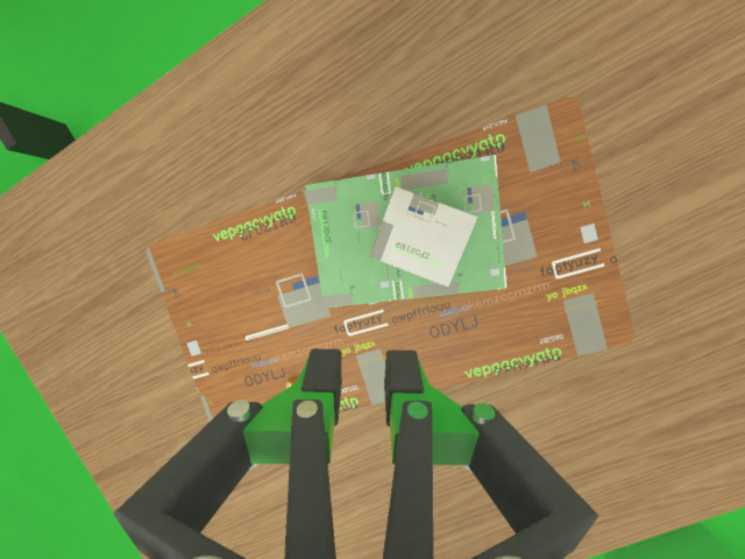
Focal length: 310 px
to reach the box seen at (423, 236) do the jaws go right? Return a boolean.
True

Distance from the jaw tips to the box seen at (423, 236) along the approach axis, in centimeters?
About 18 centimeters, forward only.

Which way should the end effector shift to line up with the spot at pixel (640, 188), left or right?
Confirmed: right.

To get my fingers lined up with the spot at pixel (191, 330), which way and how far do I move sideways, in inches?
8 inches left, more or less.

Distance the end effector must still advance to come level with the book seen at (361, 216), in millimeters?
Looks like 227 millimeters.

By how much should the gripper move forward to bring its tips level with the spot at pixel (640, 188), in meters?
0.23 meters from the fingertips.

